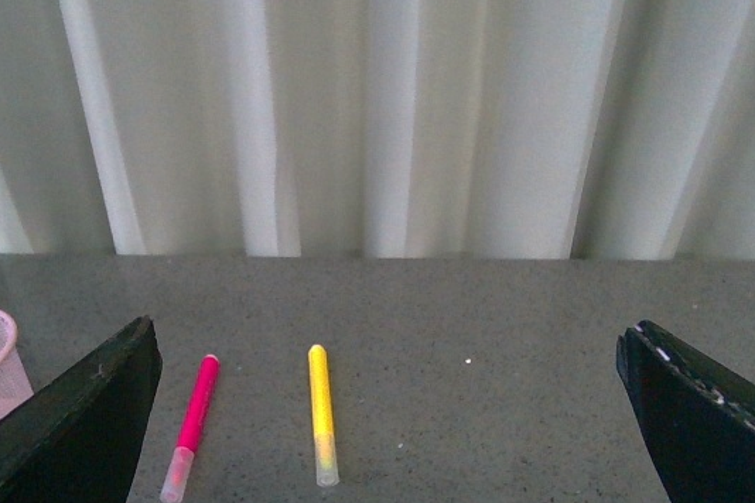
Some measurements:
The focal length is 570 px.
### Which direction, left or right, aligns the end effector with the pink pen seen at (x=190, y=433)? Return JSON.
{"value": "left"}

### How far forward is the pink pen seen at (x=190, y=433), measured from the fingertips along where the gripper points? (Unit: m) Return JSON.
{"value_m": 0.205}

